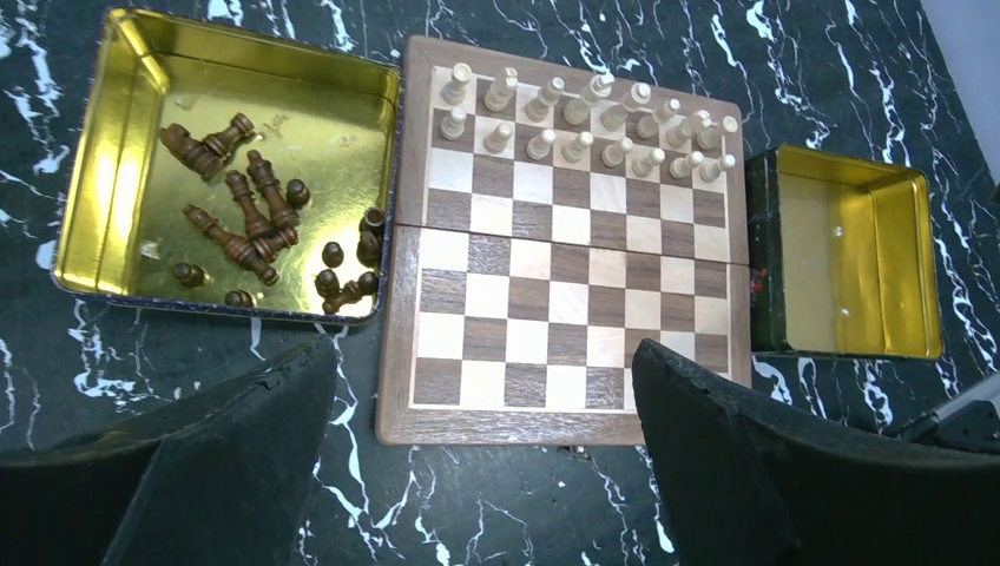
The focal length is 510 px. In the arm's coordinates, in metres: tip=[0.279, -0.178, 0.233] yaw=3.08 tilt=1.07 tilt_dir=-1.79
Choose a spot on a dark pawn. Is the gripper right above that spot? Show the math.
Dark pawn: at (189, 274)
Going straight down, the gripper lands at: (402, 362)
Offset right in the picture ≈ -0.128 m
Offset up in the picture ≈ 0.051 m
Picture right, in the arm's axes = (cos(yaw), sin(yaw)) = (cos(3.08), sin(3.08)) = (-0.998, 0.062)
Picture up, in the arm's axes = (-sin(yaw), cos(yaw)) = (-0.062, -0.998)
Move = offset right × picture right + offset up × picture up = -0.128 × (-0.998, 0.062) + 0.051 × (-0.062, -0.998) = (0.125, -0.059) m
Target = tip + move = (0.279, -0.178) + (0.125, -0.059) = (0.404, -0.237) m
Distance to move = √(0.125² + (-0.059)²) = 0.138 m
Lined up (within 0.02 m)? 0.138 ≥ 0.02, so no
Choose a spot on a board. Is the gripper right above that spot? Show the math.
Board: at (564, 260)
Going straight down, the gripper lands at: (402, 362)
Offset right in the picture ≈ 0.115 m
Offset up in the picture ≈ 0.075 m
Picture right, in the arm's axes = (cos(yaw), sin(yaw)) = (cos(3.08), sin(3.08)) = (-0.998, 0.062)
Picture up, in the arm's axes = (-sin(yaw), cos(yaw)) = (-0.062, -0.998)
Move = offset right × picture right + offset up × picture up = 0.115 × (-0.998, 0.062) + 0.075 × (-0.062, -0.998) = (-0.119, -0.068) m
Target = tip + move = (0.279, -0.178) + (-0.119, -0.068) = (0.160, -0.246) m
Distance to move = √((-0.119)² + (-0.068)²) = 0.137 m
Lined up (within 0.02 m)? 0.137 ≥ 0.02, so no
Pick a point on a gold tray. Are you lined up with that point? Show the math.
Gold tray: at (189, 71)
Going straight down, the gripper lands at: (402, 362)
Offset right in the picture ≈ -0.146 m
Offset up in the picture ≈ 0.190 m
Picture right, in the arm's axes = (cos(yaw), sin(yaw)) = (cos(3.08), sin(3.08)) = (-0.998, 0.062)
Picture up, in the arm's axes = (-sin(yaw), cos(yaw)) = (-0.062, -0.998)
Move = offset right × picture right + offset up × picture up = -0.146 × (-0.998, 0.062) + 0.190 × (-0.062, -0.998) = (0.134, -0.199) m
Target = tip + move = (0.279, -0.178) + (0.134, -0.199) = (0.413, -0.377) m
Distance to move = √(0.134² + (-0.199)²) = 0.240 m
Lined up (within 0.02 m)? 0.240 ≥ 0.02, so no
